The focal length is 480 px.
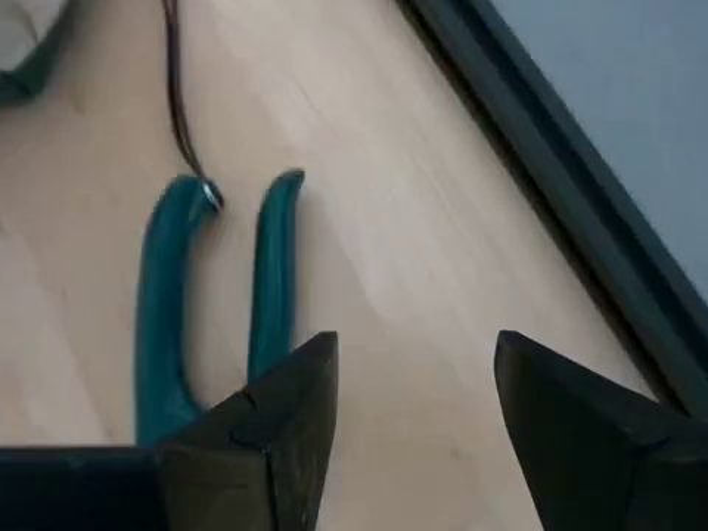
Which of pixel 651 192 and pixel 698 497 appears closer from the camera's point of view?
pixel 698 497

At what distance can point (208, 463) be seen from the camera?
0.141 ft

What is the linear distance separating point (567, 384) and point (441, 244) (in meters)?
0.094

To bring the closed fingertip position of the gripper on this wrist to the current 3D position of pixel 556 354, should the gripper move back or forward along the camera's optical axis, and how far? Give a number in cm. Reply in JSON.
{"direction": "back", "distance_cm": 1.9}

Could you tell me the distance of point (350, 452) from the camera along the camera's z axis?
0.151 meters

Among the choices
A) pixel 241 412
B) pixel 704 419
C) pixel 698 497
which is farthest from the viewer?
pixel 704 419

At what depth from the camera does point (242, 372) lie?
0.158 meters

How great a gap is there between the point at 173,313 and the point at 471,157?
0.379 feet

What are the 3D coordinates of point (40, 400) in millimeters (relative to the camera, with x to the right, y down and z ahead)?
(-104, 45, 160)

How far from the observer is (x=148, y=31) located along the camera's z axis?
191mm

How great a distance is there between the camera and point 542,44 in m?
0.181

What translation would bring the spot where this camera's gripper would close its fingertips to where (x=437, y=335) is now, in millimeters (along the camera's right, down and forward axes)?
(14, 4, 50)

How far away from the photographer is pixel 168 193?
159 mm

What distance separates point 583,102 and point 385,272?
0.320 ft

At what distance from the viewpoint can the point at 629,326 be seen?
15.5 centimetres

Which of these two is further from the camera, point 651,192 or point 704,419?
point 651,192

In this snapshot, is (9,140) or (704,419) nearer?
(704,419)

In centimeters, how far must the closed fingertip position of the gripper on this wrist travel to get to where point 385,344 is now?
5.1

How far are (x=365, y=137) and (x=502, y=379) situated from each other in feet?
0.353

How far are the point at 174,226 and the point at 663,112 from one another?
17.8cm

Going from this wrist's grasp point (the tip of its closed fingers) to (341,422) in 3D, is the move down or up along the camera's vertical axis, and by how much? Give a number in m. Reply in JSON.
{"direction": "down", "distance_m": 0.031}

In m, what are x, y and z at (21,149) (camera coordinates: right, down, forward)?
(-0.125, -0.043, 0.182)

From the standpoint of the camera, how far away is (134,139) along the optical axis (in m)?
0.181

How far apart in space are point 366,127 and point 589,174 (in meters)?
0.079

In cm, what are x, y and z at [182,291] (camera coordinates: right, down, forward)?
(-5.6, 0.9, 15.8)

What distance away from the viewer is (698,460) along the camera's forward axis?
4.8 cm

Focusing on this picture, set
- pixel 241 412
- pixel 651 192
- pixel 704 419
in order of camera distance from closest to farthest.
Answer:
pixel 241 412 → pixel 704 419 → pixel 651 192
